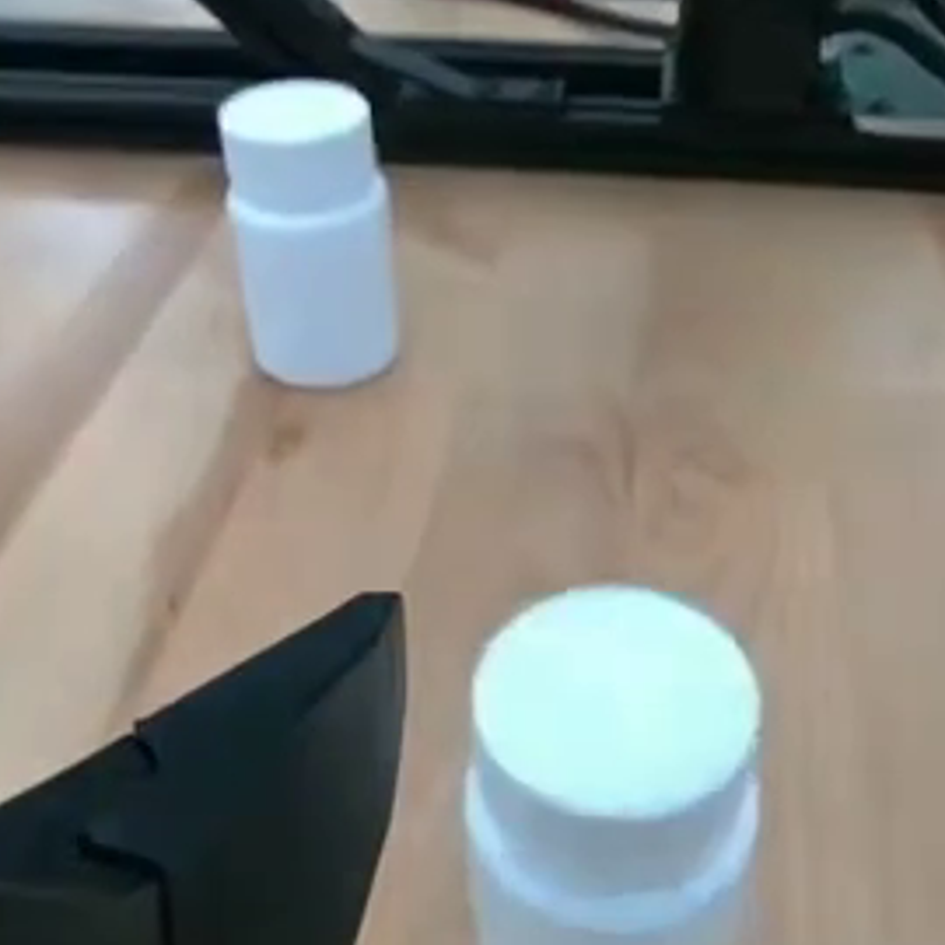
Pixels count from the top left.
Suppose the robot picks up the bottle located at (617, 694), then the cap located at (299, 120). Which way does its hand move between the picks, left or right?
left
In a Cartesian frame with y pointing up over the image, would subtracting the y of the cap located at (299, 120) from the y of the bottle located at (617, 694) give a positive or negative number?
negative
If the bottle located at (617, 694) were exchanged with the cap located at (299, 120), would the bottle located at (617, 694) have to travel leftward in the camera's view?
yes
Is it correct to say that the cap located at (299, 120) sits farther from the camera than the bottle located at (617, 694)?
yes
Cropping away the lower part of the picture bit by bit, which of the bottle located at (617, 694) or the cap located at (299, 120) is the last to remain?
the cap
